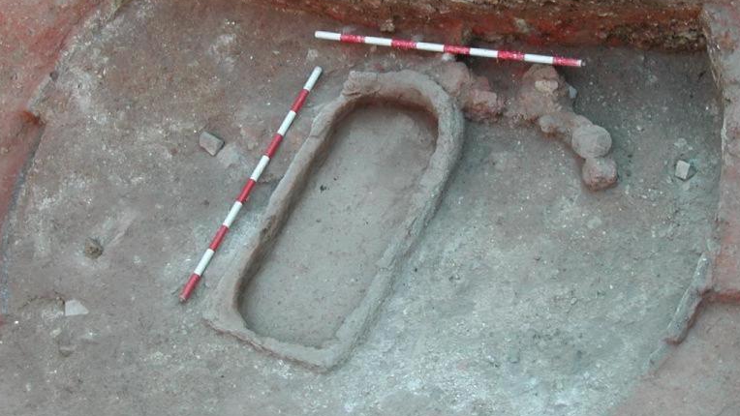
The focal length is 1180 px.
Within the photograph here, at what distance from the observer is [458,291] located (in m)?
5.66

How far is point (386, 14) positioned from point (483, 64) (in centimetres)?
57

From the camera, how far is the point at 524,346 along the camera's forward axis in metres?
5.41

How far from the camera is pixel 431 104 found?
5.99 m

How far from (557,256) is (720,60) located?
3.84 ft

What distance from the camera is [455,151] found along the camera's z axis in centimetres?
589

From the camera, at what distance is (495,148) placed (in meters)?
6.01

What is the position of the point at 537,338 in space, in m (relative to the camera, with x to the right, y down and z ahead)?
(0.77, 0.60, 5.43)

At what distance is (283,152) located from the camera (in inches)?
246

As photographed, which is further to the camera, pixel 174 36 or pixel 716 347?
pixel 174 36

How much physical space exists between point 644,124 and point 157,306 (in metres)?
2.60

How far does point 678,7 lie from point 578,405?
6.39 feet

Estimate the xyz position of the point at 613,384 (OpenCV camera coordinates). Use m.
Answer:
(1.05, 0.76, 5.12)

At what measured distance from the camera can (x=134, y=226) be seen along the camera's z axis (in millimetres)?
6182

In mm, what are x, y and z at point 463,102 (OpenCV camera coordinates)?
(475, -539, 6005)

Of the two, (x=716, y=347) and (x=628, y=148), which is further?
(x=628, y=148)

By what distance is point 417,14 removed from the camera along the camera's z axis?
614cm

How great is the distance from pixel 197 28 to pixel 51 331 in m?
1.83

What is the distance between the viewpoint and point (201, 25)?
652 centimetres

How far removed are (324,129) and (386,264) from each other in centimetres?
85
